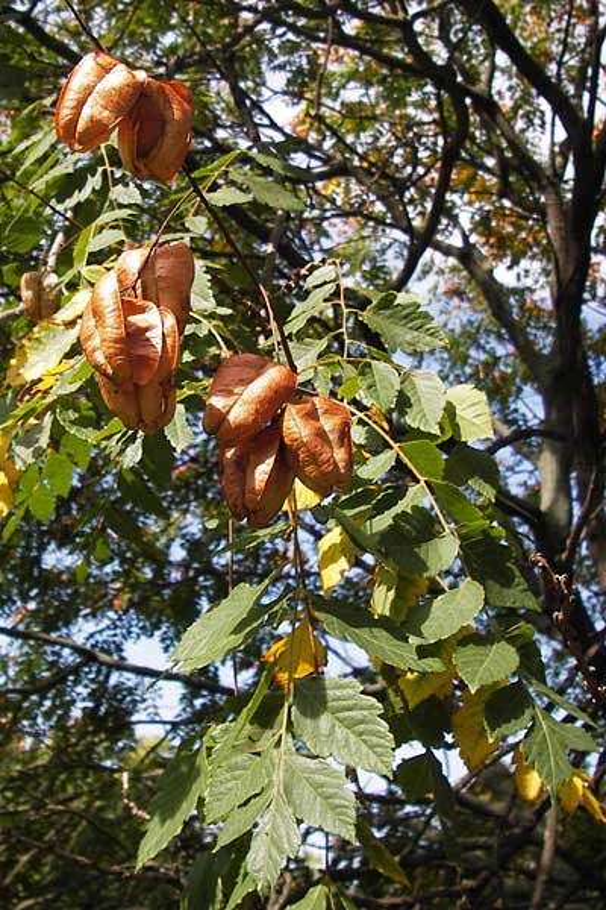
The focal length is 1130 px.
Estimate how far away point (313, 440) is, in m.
0.454
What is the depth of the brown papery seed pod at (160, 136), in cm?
45.5
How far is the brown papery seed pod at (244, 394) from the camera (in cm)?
44.8
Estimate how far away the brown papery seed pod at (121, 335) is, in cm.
43.2
